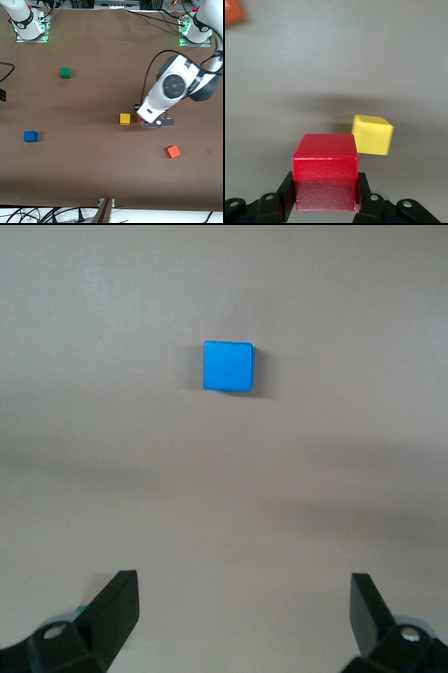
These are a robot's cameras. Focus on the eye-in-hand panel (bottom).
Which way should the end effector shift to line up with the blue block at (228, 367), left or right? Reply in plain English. Left, no doubt.
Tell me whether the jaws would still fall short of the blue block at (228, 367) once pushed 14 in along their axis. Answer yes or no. No
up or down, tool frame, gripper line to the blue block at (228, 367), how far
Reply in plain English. Approximately 4.7 in up.
